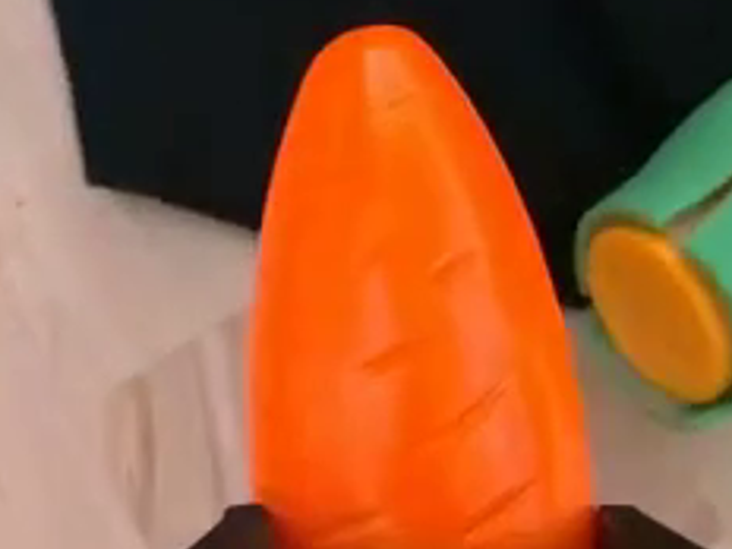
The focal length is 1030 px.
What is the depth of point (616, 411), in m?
0.179
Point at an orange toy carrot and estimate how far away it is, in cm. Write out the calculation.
Pixel: (414, 392)
Endpoints: (252, 467), (581, 430)
Apparent span = √((581 − 252)² + (467 − 430)²) = 331 px
Real span ≈ 3.3 cm
Distance from the camera = focal length × real span ÷ apparent span = 1030 × 3.3 ÷ 331 = 10.3 cm
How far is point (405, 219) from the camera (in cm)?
10.2
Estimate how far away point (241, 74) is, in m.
0.191
